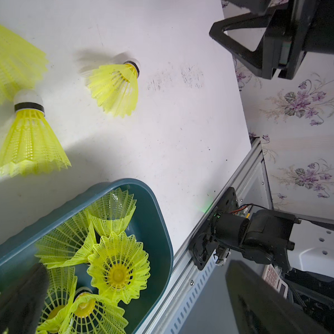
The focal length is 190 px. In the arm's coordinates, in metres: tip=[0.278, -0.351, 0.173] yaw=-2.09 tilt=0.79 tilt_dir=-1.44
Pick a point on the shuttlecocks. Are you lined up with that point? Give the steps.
Shuttlecocks: pixel (32, 141)
Spot straight below the gripper: (56, 208)
Error right in the image: about -0.029 m
Error up in the image: about 0.069 m
Image right, in the arm's axes = (cos(yaw), sin(yaw)) = (cos(-2.09), sin(-2.09)) = (-0.496, -0.868)
Image up, in the arm's axes = (-sin(yaw), cos(yaw)) = (0.868, -0.496)
Move = error right * image right + error up * image up = -0.029 * (-0.496, -0.868) + 0.069 * (0.868, -0.496) = (0.074, -0.009) m
Target = tip + move = (0.278, -0.351) + (0.074, -0.009) = (0.352, -0.360) m
Length of the move = sqrt(0.074^2 + (-0.009)^2) = 0.075 m
Lined up (within 0.02 m)? 0.075 >= 0.02, so no
